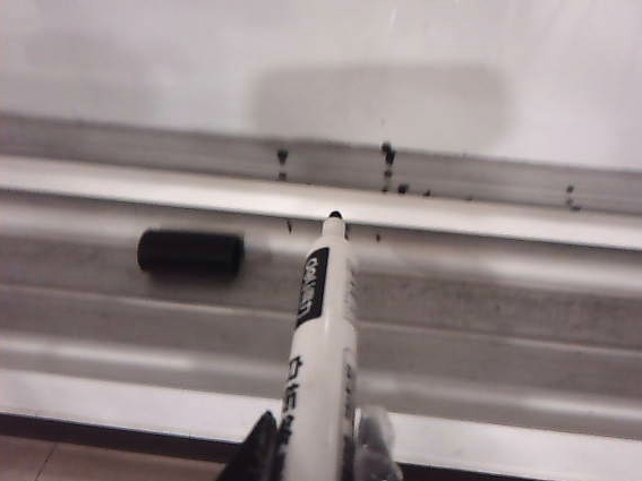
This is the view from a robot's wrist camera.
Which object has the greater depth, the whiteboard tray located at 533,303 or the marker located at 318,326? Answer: the whiteboard tray
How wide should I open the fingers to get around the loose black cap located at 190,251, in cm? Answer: Maybe 1.4 cm.
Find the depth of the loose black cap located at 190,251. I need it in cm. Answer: Roughly 17.6 cm from the viewpoint.
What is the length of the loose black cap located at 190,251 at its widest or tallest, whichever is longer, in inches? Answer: I'd guess 1.4 in.
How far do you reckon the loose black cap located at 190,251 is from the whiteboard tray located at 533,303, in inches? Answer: Around 4.6 in, point to point.
